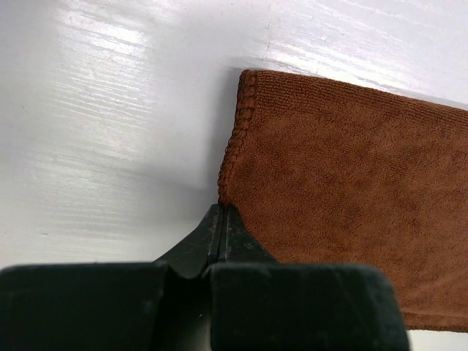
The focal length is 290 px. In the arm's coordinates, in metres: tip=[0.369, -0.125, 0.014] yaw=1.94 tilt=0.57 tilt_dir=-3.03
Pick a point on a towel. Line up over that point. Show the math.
Towel: pixel (351, 189)
Going straight down, the gripper lands at: (224, 210)
Offset right in the image ≈ 0.069 m
Offset up in the image ≈ 0.007 m
Image right, in the arm's axes = (cos(yaw), sin(yaw)) = (cos(1.94), sin(1.94)) = (-0.361, 0.933)
Image up, in the arm's axes = (-sin(yaw), cos(yaw)) = (-0.933, -0.361)
Move = offset right · image right + offset up · image up = 0.069 · (-0.361, 0.933) + 0.007 · (-0.933, -0.361) = (-0.031, 0.062) m
New position = tip + move = (0.369, -0.125) + (-0.031, 0.062) = (0.338, -0.063) m
Distance to move = √((-0.031)² + 0.062²) = 0.069 m
Lined up to begin with (within 0.02 m)? 0.069 ≥ 0.02, so no
